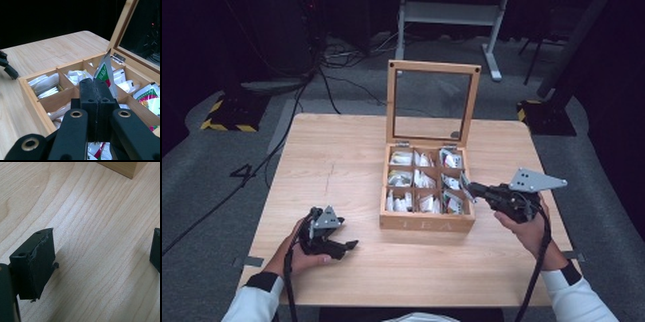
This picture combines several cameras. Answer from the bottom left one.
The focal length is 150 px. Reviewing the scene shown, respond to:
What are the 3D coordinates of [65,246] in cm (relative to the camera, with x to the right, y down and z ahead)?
(-1.0, 0.3, 10.9)

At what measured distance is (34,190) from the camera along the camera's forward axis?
0.136m

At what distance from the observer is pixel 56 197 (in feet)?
0.427

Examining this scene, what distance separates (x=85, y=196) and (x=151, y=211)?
5.8cm

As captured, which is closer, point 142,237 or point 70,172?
point 142,237

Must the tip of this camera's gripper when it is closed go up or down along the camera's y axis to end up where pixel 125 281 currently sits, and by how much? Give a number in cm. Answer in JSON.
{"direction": "down", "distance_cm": 2.4}

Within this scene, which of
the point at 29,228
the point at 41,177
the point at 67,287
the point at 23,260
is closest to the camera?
the point at 23,260

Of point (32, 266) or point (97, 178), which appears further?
point (97, 178)

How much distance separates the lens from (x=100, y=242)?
0.356ft

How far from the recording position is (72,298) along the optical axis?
0.305 ft

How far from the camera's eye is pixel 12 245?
11.3 cm

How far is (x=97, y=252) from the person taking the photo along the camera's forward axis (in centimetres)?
10.5

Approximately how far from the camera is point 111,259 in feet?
0.335

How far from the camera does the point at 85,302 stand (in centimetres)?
9.1

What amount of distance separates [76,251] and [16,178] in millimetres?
96

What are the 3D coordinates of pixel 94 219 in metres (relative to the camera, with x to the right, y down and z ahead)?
(0.012, -0.019, 0.118)

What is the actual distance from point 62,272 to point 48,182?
0.284 ft

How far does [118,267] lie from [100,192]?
0.070 m

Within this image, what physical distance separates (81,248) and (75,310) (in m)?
0.042

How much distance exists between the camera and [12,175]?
0.479ft

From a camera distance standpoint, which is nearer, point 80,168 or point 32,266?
point 32,266

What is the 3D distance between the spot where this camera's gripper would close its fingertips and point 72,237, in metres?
0.026

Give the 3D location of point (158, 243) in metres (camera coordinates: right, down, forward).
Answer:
(0.044, 0.001, 0.077)

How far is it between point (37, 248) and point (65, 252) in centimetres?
3.6

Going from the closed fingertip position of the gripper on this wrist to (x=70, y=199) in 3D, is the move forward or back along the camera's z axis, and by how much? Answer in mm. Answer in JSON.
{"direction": "forward", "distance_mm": 18}

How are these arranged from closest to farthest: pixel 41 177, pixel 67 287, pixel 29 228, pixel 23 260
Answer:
pixel 23 260, pixel 67 287, pixel 29 228, pixel 41 177

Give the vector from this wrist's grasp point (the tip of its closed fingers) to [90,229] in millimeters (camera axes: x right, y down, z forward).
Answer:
(-11, -12, 4)
